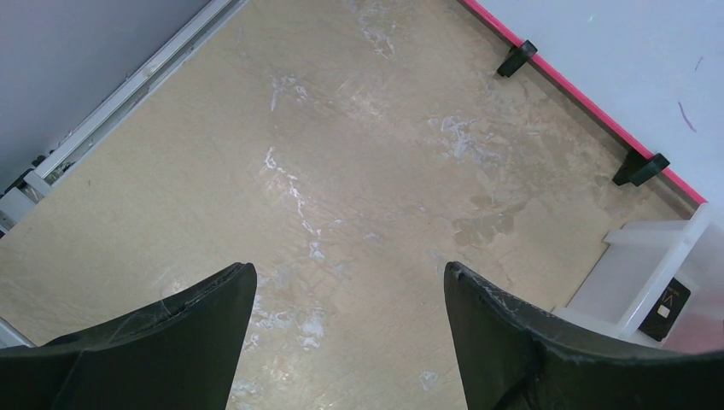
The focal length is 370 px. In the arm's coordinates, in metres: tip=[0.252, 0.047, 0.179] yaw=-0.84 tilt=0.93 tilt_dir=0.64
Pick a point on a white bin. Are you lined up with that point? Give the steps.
White bin: pixel (659, 251)
Spot straight below the gripper: (334, 256)
Error right in the picture ≈ 0.252 m
Error up in the picture ≈ 0.005 m
Picture right, in the arm's axes = (cos(yaw), sin(yaw)) = (cos(-0.84), sin(-0.84)) = (0.667, -0.745)
Picture up, in the arm's axes = (-sin(yaw), cos(yaw)) = (0.745, 0.667)
Move = error right × picture right + error up × picture up = 0.252 × (0.667, -0.745) + 0.005 × (0.745, 0.667) = (0.172, -0.184) m
Target = tip + move = (0.252, 0.047) + (0.172, -0.184) = (0.424, -0.137) m
Length of the move = √(0.172² + (-0.184)²) = 0.252 m
Lined up (within 0.02 m)? 0.252 ≥ 0.02, so no
